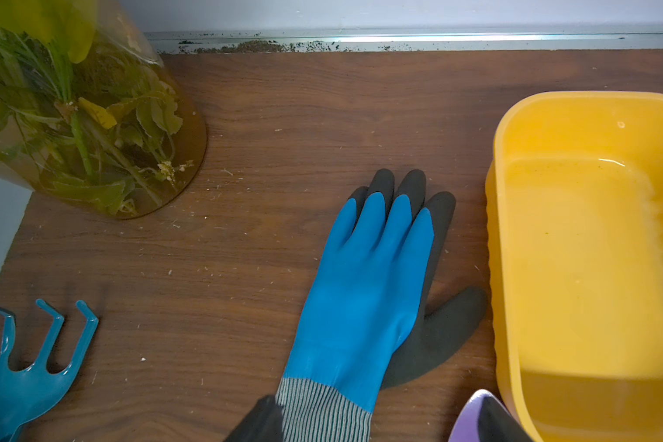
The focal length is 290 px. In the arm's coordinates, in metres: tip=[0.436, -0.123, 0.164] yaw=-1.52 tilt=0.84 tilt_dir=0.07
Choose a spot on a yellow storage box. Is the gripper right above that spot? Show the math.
Yellow storage box: pixel (501, 222)
Spot straight below the gripper: (377, 373)
Error right in the image ≈ 0.084 m
Error up in the image ≈ 0.089 m
Image right, in the arm's axes = (cos(yaw), sin(yaw)) = (cos(-1.52), sin(-1.52)) = (0.051, -0.999)
Image up, in the arm's axes = (-sin(yaw), cos(yaw)) = (0.999, 0.051)
Move = error right * image right + error up * image up = 0.084 * (0.051, -0.999) + 0.089 * (0.999, 0.051) = (0.093, -0.079) m
Target = tip + move = (0.436, -0.123) + (0.093, -0.079) = (0.529, -0.202) m
Distance to move = sqrt(0.093^2 + (-0.079)^2) = 0.122 m
Lined up (within 0.02 m)? 0.122 >= 0.02, so no
